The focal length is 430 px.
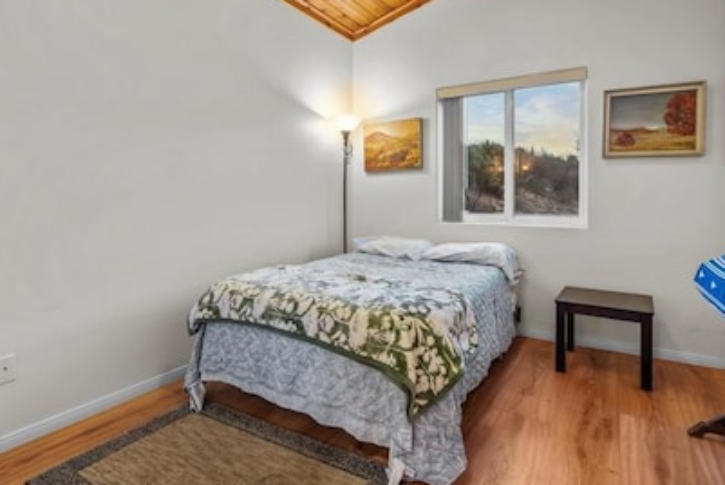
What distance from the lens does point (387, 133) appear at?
381 centimetres

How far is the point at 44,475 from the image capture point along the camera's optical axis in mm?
1926

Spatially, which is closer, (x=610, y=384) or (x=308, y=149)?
(x=610, y=384)

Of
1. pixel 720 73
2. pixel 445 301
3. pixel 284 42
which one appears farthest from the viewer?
pixel 284 42

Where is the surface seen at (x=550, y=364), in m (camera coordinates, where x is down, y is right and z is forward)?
(0.77, 1.23, 2.88)

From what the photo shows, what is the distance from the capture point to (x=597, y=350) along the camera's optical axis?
3.12m

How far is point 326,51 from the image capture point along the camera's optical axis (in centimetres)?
371

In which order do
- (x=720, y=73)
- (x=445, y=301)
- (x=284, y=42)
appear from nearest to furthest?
(x=445, y=301) → (x=720, y=73) → (x=284, y=42)

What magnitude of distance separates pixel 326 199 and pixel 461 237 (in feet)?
4.03

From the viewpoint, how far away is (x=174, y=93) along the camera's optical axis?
100 inches

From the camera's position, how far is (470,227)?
354cm

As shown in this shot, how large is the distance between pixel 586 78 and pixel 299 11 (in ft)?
7.51

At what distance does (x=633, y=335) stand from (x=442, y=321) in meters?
1.87

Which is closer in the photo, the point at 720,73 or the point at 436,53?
the point at 720,73

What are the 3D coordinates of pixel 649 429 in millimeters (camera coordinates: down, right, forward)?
(874, 1380, 2144)

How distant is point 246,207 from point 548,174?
2289mm

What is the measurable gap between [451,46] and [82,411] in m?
3.47

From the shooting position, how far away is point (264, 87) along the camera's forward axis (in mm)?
3132

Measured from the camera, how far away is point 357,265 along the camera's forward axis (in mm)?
3111

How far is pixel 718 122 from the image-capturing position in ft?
8.36

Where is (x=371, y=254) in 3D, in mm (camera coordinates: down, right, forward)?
(67, 83, 3506)

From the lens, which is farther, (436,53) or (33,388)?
(436,53)

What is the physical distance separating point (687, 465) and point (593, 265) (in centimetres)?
143
